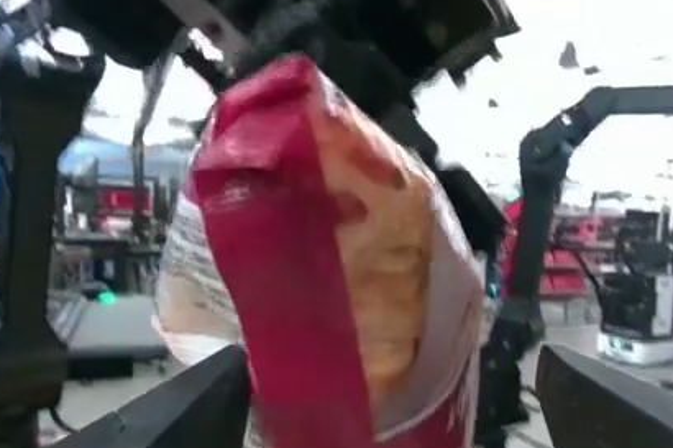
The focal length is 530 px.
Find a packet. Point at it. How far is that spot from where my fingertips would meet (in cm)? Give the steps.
Where the fingertips would meet: at (397, 366), depth ≈ 11.0 cm
Packet: at (330, 302), depth ≈ 8.8 cm
Ahead = object depth − fingertip depth = 8.8 − 11.0 = -2.2 cm
Right of the fingertips ≈ -1.3 cm
Down from the fingertips ≈ -1.4 cm
Total distance = √(ahead² + right² + down²) = √((-2.2)² + (-1.3)² + (-1.4)²) = 2.9 cm
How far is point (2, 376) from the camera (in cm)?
46.4
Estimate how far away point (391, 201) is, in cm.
8.6
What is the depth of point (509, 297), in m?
0.695
